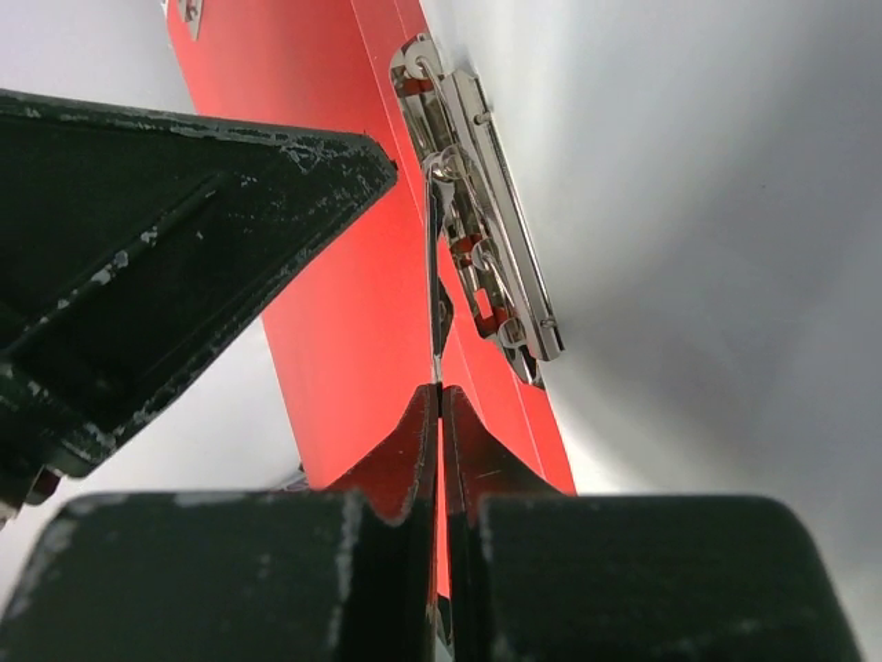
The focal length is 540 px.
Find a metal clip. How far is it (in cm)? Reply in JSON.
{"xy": [448, 117], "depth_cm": 12.8}
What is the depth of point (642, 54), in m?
0.085
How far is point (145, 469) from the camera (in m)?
0.676
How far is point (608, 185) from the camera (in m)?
0.101
